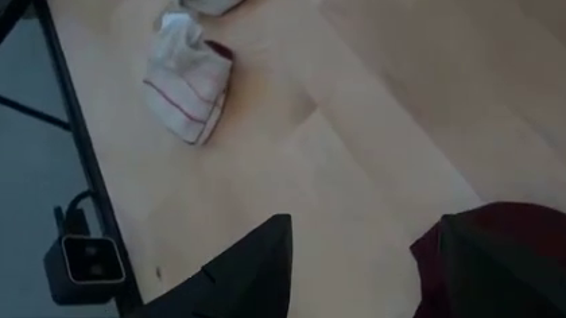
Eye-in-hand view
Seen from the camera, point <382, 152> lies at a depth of 26.5 centimeters.
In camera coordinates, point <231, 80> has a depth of 35.8 centimeters.
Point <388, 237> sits 25.0 centimeters from the camera.
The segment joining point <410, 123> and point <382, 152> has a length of 2.5 centimeters.
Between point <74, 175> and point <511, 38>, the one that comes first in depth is point <511, 38>.
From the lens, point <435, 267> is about 21.7 centimeters away.
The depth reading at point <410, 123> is 26.0 centimeters.
